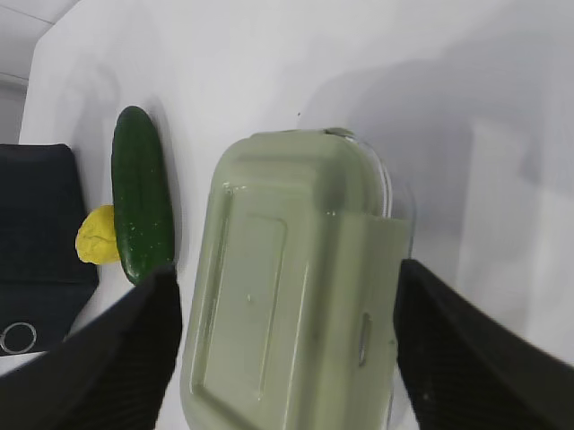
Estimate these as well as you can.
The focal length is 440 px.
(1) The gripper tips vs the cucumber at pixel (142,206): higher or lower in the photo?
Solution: In the photo, the gripper tips appear lower than the cucumber at pixel (142,206).
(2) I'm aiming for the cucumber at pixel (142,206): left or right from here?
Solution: Left, judging by the image.
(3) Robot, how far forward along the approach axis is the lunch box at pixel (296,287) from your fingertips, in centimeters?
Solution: 3.1 centimeters forward.
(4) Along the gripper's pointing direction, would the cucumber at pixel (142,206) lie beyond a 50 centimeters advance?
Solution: No.
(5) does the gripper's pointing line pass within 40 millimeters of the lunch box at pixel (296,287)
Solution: Yes.
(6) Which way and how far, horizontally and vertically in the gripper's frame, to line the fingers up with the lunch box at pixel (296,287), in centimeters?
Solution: The gripper should go 0.5 centimeters right and 2.1 centimeters down.
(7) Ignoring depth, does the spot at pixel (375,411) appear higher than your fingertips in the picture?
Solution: No.
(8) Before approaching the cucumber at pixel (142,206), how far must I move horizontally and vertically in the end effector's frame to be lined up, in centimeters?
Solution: In the gripper's own frame, pointing the fingers straight at the cucumber at pixel (142,206) calls for a shift of 10.8 centimeters left and 7.6 centimeters down.
